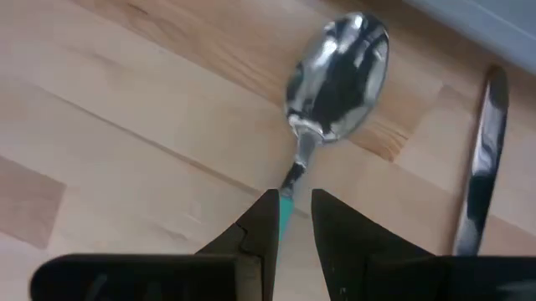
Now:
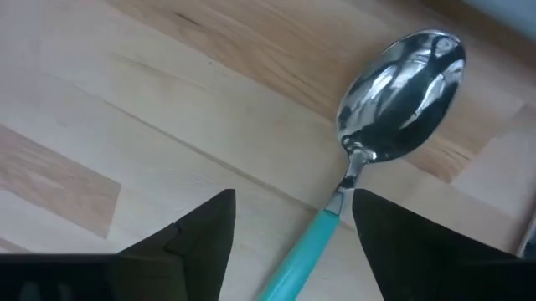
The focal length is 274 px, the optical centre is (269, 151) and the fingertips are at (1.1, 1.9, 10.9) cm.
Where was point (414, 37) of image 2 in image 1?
[343, 19]
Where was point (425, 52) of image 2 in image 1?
[353, 33]
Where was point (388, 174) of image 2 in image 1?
[336, 156]
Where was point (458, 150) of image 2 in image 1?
[396, 131]
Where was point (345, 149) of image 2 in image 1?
[294, 132]
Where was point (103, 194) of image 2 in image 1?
[44, 197]
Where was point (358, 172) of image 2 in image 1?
[308, 156]
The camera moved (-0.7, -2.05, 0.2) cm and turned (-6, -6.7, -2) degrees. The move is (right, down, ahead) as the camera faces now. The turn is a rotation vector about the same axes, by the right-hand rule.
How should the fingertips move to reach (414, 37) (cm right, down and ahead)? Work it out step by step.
Same point in image 1: (343, 19)
Lens distortion: small
With the camera's turn undone = (343, 19) rotated by (6, 6.7, 2) degrees = (390, -21)
Disparity in y = -21 − 37 = -58 px
Pixels from centre = -21 − 151 = -172 px
Depth = (focal length × move down − pixels from centre × move ahead) / disparity = (274 × (-2.05) − (-172) × 0.2) / (-58) = (-561.7 − (-34.4)) / (-58) = -527.3 / (-58) = 9.1 cm
Right of the camera = (x − centre x) × depth / focal length = (414 − 269) × 9.1 / 274 = 4.8 cm
Down from the camera = (y − centre y) × depth / focal length = (37 − 151) × 9.1 / 274 = -3.8 cm
From the fingertips = (right, down, depth) − fingertips = (4.8, -3.8, 9.1) − (1.1, 1.9, 10.9) = (3.7, -5.7, -1.8) cm
Would the fingertips close on that exact spot? no
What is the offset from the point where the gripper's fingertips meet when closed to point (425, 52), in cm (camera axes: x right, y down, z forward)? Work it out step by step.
Same point in image 1: (353, 33)
Lens distortion: small
With the camera's turn undone = (353, 33) rotated by (6, 6.7, 2) degrees = (400, -5)
Disparity in y = -5 − 52 = -57 px
Pixels from centre = -5 − 151 = -156 px
Depth = (focal length × move down − pixels from centre × move ahead) / disparity = (274 × (-2.05) − (-156) × 0.2) / (-57) = (-561.7 − (-31.2)) / (-57) = -530.5 / (-57) = 9.3 cm
Right of the camera = (x − centre x) × depth / focal length = (425 − 269) × 9.3 / 274 = 5.3 cm
Down from the camera = (y − centre y) × depth / focal length = (52 − 151) × 9.3 / 274 = -3.4 cm
From the fingertips = (right, down, depth) − fingertips = (5.3, -3.4, 9.3) − (1.1, 1.9, 10.9) = (4.2, -5.3, -1.6) cm
Would the fingertips close on that exact spot? no
